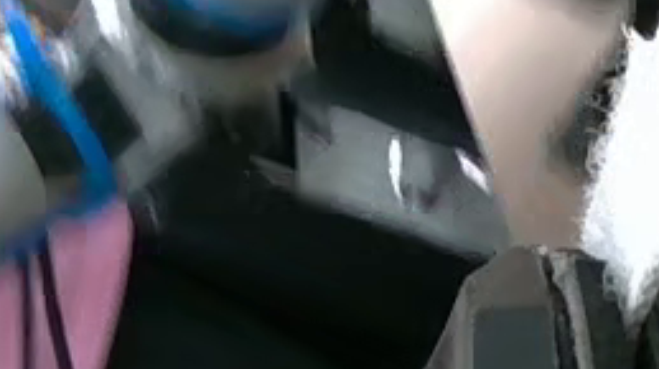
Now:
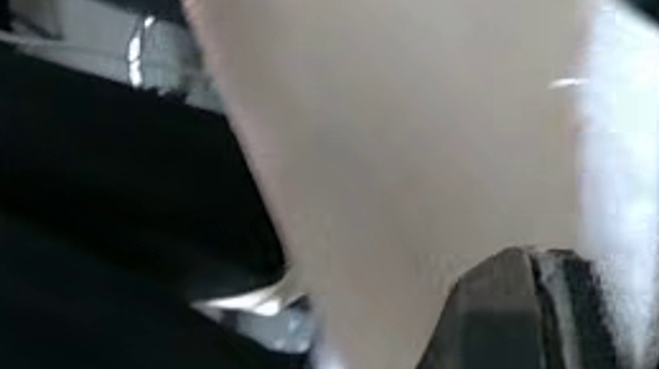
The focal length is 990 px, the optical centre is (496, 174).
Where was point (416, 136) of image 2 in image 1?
out of view
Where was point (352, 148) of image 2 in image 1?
out of view
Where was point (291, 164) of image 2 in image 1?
out of view
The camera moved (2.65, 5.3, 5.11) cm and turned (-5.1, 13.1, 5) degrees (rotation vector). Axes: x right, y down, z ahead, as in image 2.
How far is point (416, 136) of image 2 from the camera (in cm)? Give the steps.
Same point in image 1: out of view, so can't triangulate
Estimated depth: about 19.8 cm
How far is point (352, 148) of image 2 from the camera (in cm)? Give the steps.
Same point in image 1: out of view, so can't triangulate
Estimated depth: about 21.1 cm
